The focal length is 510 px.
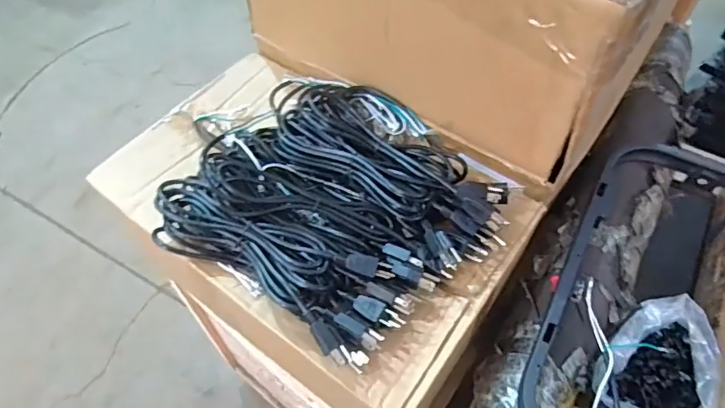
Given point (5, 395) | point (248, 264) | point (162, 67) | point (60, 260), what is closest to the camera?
point (248, 264)

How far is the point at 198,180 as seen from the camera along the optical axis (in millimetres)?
646

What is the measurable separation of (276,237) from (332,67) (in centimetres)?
29.6

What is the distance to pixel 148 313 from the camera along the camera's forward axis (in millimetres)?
1553

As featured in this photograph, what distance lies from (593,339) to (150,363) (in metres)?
1.293

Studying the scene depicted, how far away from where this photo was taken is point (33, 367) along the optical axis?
1.457 meters

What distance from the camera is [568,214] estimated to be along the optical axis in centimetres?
73.2

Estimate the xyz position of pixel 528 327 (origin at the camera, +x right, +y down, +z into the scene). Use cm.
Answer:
(20.8, 15.4, 63.9)

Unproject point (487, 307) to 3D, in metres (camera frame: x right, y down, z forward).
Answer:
(0.173, 0.144, 0.709)

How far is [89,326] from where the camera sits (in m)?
1.536

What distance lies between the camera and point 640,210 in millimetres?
717

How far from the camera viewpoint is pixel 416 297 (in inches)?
23.78

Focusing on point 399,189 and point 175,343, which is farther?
point 175,343

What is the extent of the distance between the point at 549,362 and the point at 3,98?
2358 mm

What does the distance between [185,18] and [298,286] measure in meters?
2.289

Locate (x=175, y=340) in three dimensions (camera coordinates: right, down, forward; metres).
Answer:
(-0.566, 0.413, 1.518)

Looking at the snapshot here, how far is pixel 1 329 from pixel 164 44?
4.854ft

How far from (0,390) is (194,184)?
4.089 feet

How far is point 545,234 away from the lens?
73.0 centimetres

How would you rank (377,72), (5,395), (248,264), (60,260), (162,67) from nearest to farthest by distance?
1. (248,264)
2. (377,72)
3. (5,395)
4. (60,260)
5. (162,67)

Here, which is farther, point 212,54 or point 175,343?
point 212,54

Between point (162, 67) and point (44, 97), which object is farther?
point (162, 67)

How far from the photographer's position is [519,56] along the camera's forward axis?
549 mm
